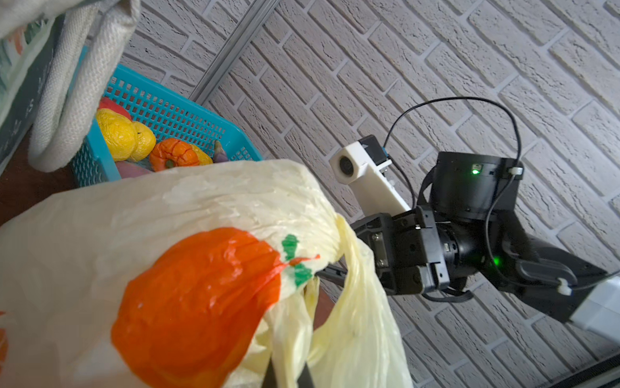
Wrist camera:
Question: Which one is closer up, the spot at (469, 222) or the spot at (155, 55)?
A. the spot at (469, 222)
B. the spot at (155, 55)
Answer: A.

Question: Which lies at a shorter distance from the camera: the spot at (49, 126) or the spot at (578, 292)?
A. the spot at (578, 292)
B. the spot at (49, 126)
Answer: B.

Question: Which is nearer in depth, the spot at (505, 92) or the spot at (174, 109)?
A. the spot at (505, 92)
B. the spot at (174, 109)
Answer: B.

